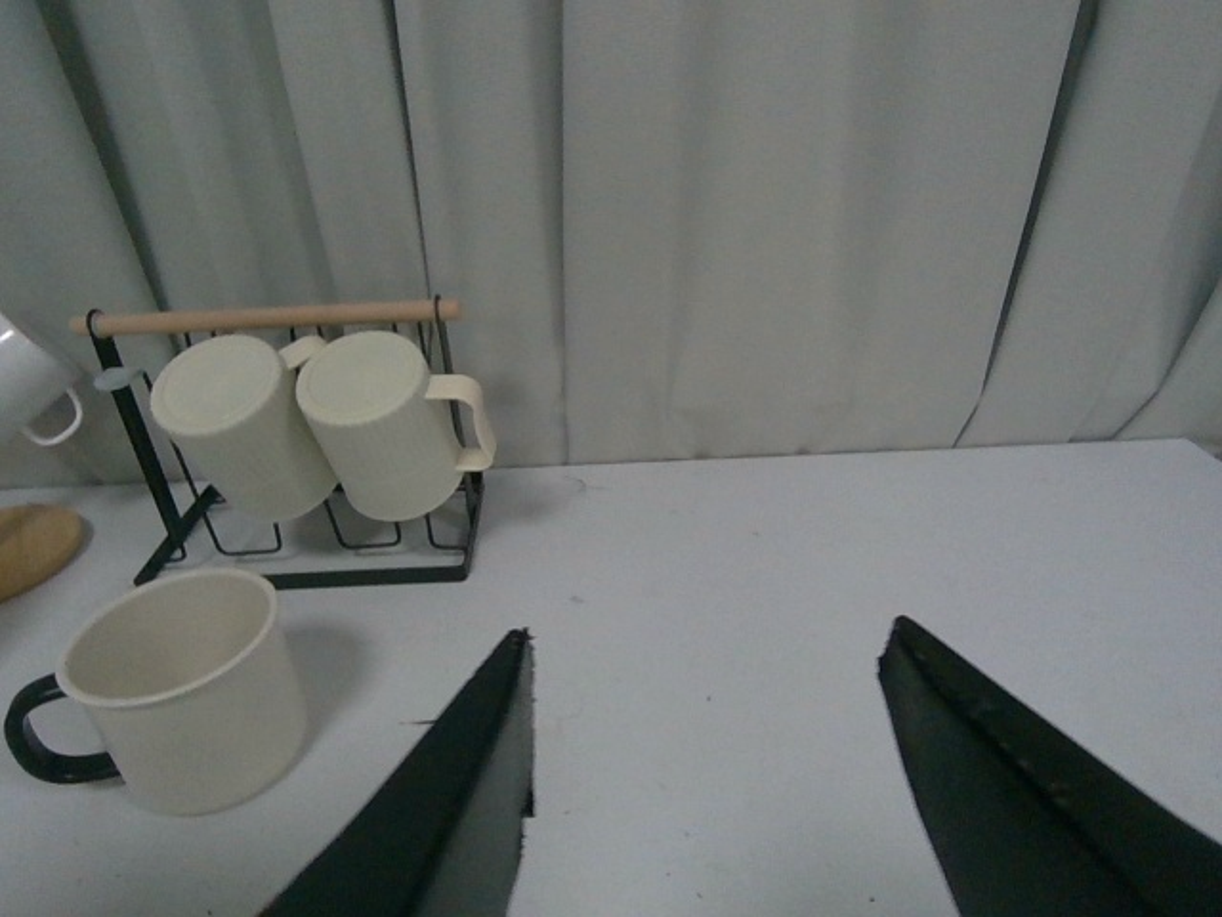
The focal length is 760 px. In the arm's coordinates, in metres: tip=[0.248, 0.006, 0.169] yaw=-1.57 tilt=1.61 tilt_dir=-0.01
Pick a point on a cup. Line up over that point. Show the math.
Cup: at (205, 715)
Spot straight below the gripper: below the image
Gap right in the image ~ -0.197 m
Gap up in the image ~ 0.171 m
Image right, in the arm's axes = (cos(yaw), sin(yaw)) = (cos(-1.57), sin(-1.57)) = (0.001, -1.000)
Image up, in the arm's axes = (-sin(yaw), cos(yaw)) = (1.000, 0.001)
Move = gap right * image right + gap up * image up = -0.197 * (0.001, -1.000) + 0.171 * (1.000, 0.001) = (0.171, 0.197) m
Goal = tip + move = (0.248, 0.006) + (0.171, 0.197) = (0.419, 0.203) m
Length of the move = sqrt(0.171**2 + 0.197**2) = 0.261 m
Lined up already (within 0.02 m)? 0.261 >= 0.02, so no
